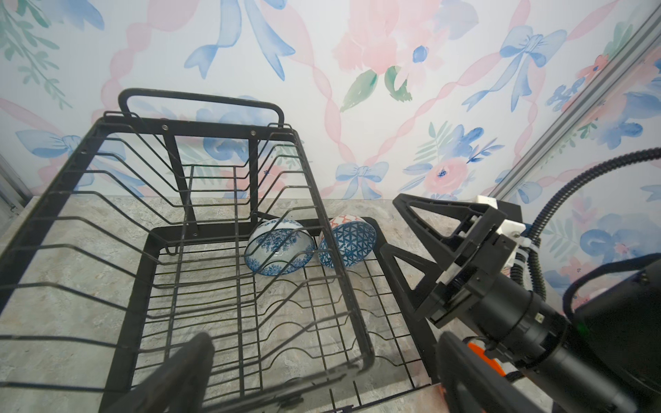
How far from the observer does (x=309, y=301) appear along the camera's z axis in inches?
15.75

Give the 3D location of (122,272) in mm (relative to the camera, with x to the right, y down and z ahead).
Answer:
(-330, 90, 374)

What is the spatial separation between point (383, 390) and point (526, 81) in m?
0.668

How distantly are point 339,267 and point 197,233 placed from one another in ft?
1.045

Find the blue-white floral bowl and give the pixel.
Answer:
[279, 246]

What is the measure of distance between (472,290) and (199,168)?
51.5cm

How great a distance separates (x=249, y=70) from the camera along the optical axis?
390mm

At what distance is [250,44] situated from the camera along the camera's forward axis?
368mm

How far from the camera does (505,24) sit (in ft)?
1.411

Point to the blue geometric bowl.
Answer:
[348, 243]

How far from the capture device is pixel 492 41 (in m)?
0.447

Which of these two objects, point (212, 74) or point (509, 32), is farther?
point (509, 32)

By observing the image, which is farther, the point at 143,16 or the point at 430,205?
the point at 143,16

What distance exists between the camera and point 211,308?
352 mm

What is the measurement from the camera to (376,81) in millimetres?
450

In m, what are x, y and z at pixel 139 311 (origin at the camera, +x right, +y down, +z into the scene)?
(-0.245, 0.122, 0.305)

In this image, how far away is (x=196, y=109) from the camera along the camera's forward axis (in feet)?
1.357

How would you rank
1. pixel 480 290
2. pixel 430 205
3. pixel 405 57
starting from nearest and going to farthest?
pixel 480 290 < pixel 430 205 < pixel 405 57

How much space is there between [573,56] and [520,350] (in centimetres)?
65.2
